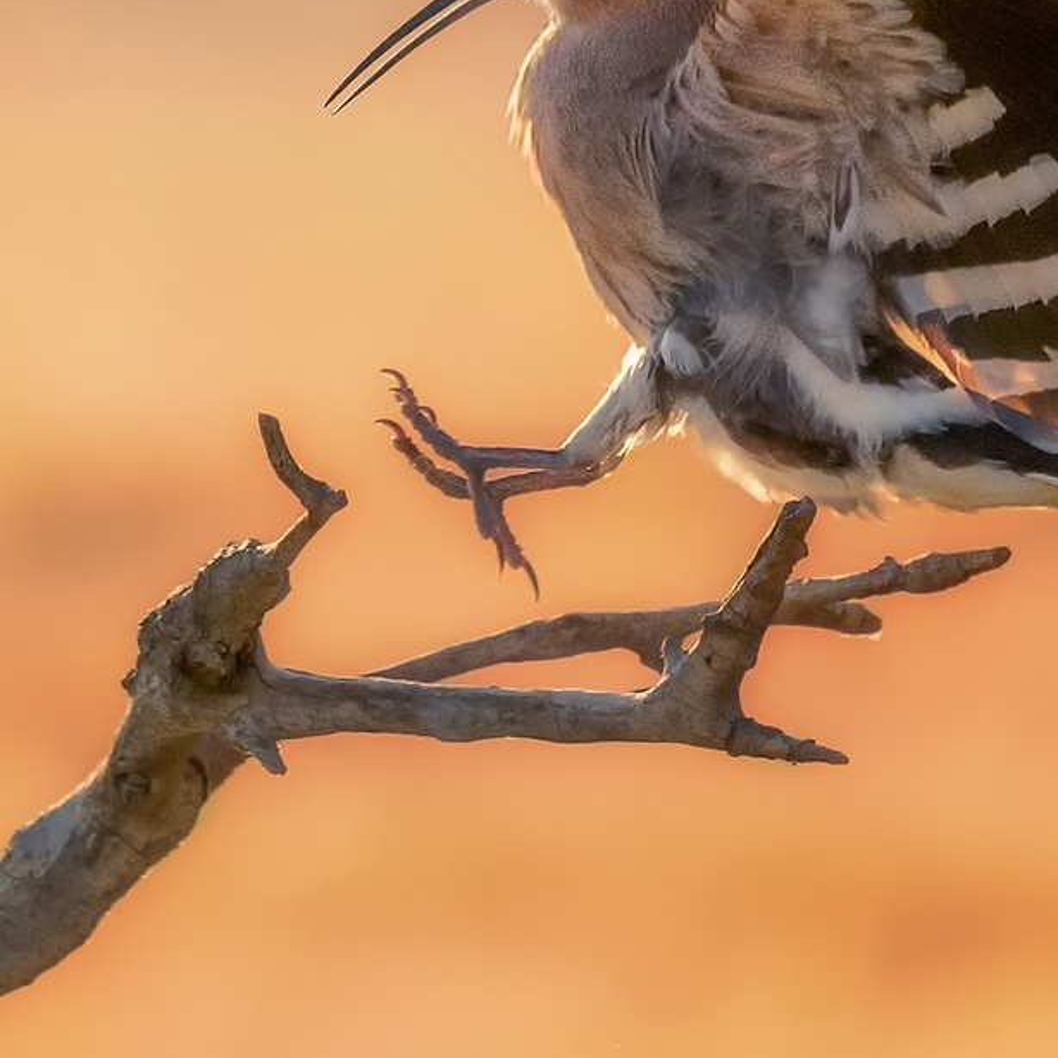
What's the distance to the bare branch @ 688,617 from the camera position?
approx. 68.4 centimetres
Checking: how far is the bare branch @ 688,617 from the hoopoe bird @ 922,107?
approx. 16.1 centimetres
